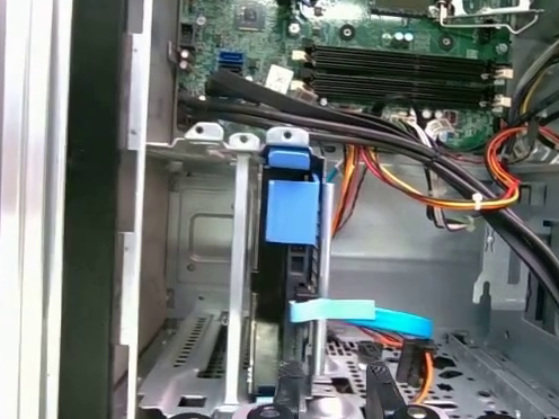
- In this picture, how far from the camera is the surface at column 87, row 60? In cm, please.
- Approximately 16.7 cm.
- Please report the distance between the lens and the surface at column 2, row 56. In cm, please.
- Approximately 33.6 cm.
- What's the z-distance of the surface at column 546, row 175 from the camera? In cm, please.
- Approximately 27.5 cm.
